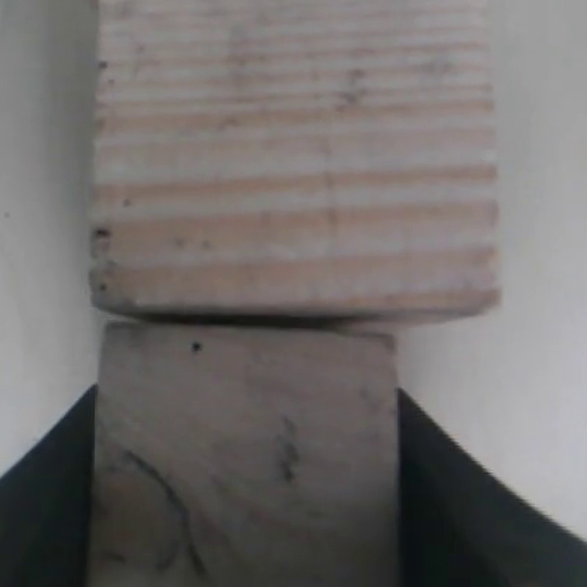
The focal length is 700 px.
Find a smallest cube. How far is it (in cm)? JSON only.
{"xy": [245, 477], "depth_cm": 8.4}
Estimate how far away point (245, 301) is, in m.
0.082
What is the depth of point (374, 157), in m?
0.083
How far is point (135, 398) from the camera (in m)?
0.088
